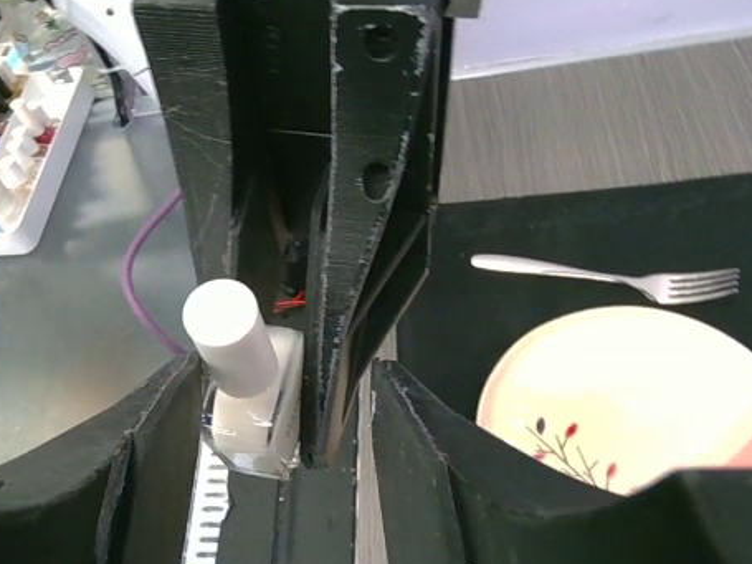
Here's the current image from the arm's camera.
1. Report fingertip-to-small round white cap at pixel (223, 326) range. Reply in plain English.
My estimate: 0.024 m.
